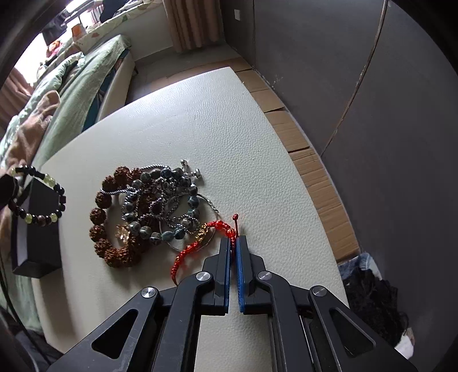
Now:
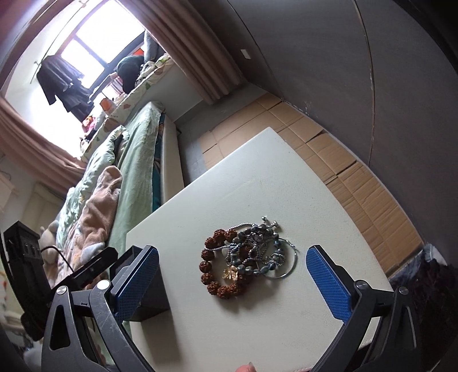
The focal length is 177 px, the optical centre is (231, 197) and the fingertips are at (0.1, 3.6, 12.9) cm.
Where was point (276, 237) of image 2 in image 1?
[192, 192]
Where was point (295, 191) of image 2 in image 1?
[236, 137]
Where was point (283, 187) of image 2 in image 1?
[221, 129]
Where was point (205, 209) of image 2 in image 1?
[119, 141]
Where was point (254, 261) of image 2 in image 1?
[157, 220]
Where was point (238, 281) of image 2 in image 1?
[130, 245]
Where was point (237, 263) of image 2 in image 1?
[130, 219]
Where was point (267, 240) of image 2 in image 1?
[181, 193]
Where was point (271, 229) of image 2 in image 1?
[189, 178]
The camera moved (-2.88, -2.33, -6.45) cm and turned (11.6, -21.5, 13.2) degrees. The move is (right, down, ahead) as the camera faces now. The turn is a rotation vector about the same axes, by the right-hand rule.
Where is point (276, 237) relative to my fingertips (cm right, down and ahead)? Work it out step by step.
Match in image 1: (192, 192)
Lens distortion: too large to triangulate
Estimated depth ≈ 20.2 cm
Right of the camera ≈ 5.3 cm
Down from the camera ≈ 4.9 cm
From the fingertips = (right, down, depth) - fingertips = (5.3, 4.9, 20.2) - (0.1, 3.6, 12.9) = (5.2, 1.3, 7.3) cm
Between the fingers? no
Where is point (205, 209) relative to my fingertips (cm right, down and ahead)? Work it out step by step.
Match in image 1: (119, 141)
Lens distortion: too large to triangulate
Estimated depth ≈ 30.2 cm
Right of the camera = (x - centre x) × depth / focal length = (205 - 231) × 30.2 / 177 = -4.4 cm
Down from the camera = (y - centre y) × depth / focal length = (209 - 197) × 30.2 / 177 = 2.0 cm
From the fingertips = (right, down, depth) - fingertips = (-4.4, 2.0, 30.2) - (0.1, 3.6, 12.9) = (-4.5, -1.6, 17.3) cm
Between the fingers? no
